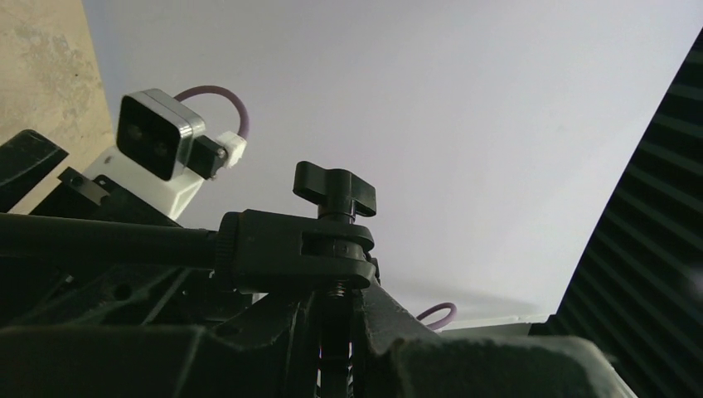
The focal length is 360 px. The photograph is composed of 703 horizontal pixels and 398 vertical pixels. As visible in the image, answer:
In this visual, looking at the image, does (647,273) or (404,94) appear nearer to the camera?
(404,94)

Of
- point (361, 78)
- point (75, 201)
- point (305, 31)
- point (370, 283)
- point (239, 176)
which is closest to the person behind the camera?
point (370, 283)

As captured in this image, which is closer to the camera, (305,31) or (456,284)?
(305,31)

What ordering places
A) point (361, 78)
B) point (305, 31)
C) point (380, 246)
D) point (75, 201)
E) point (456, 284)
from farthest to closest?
point (456, 284)
point (380, 246)
point (361, 78)
point (305, 31)
point (75, 201)

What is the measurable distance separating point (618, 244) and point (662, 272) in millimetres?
274

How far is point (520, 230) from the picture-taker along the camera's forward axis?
2.485 feet

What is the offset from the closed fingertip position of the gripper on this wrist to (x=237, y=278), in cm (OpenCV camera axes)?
(-2.0, -0.6, -6.4)

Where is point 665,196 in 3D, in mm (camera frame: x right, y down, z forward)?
(1651, -28, 1884)

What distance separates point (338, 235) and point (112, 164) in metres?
0.18

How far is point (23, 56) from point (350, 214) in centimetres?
44.7

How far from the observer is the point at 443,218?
705mm

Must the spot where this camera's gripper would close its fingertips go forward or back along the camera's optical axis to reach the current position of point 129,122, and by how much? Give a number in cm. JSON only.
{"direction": "forward", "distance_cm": 5.6}

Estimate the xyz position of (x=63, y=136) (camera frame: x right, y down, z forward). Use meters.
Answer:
(-0.348, -0.078, 0.417)

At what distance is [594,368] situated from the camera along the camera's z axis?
3.3 cm

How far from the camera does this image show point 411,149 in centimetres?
61.8

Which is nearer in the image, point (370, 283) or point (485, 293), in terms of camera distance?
point (370, 283)

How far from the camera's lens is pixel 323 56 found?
52.0cm

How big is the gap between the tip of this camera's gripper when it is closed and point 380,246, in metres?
0.57

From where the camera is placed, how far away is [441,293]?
0.81m

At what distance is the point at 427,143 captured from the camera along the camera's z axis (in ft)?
2.03

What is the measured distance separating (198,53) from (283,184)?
0.23 meters

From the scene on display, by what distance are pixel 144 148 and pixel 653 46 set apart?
0.79 m

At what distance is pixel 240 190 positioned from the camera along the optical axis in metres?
0.60

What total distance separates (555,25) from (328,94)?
0.37 meters

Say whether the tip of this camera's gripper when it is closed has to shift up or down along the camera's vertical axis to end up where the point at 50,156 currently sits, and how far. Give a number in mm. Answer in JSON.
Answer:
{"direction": "up", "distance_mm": 48}

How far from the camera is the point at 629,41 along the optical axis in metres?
0.59

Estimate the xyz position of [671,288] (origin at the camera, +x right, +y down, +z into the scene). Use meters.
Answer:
(1.623, 0.444, 1.820)
